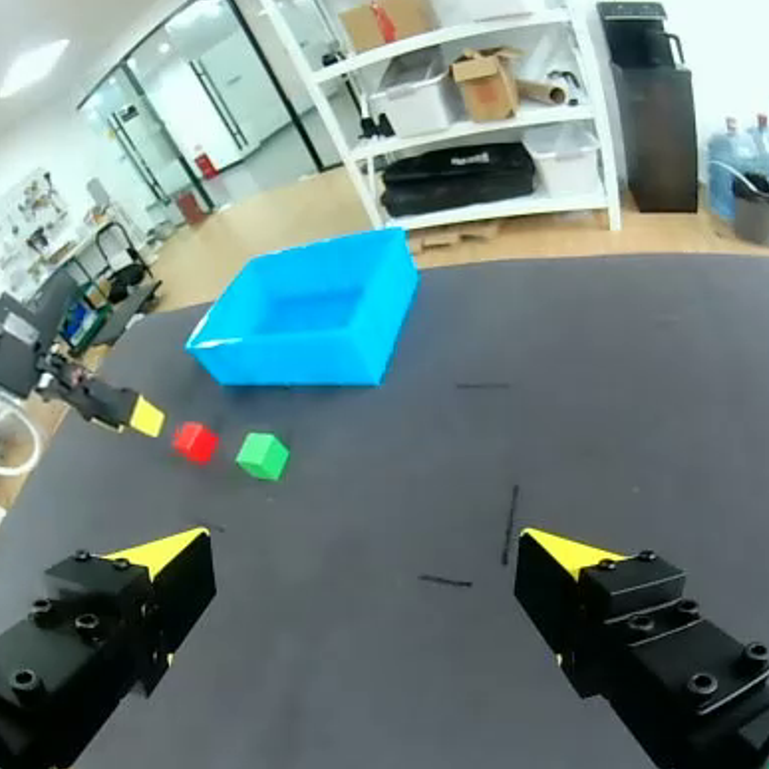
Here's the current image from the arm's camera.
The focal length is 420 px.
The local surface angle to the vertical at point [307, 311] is 86 deg.
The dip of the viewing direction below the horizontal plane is 44 deg.
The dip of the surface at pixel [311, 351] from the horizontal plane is 89 deg.
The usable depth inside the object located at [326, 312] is 7.1 centimetres.
